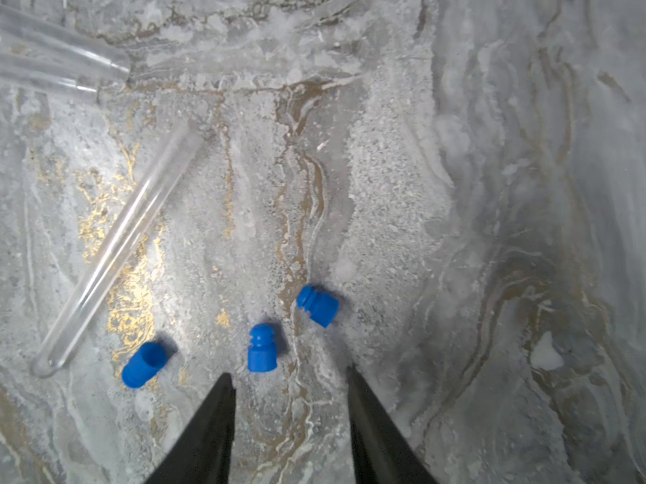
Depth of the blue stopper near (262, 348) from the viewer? 0.141 m
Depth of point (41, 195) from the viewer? 0.132 m
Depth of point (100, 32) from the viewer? 0.131 m
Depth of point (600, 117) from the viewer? 0.173 m
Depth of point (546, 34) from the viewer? 0.166 m
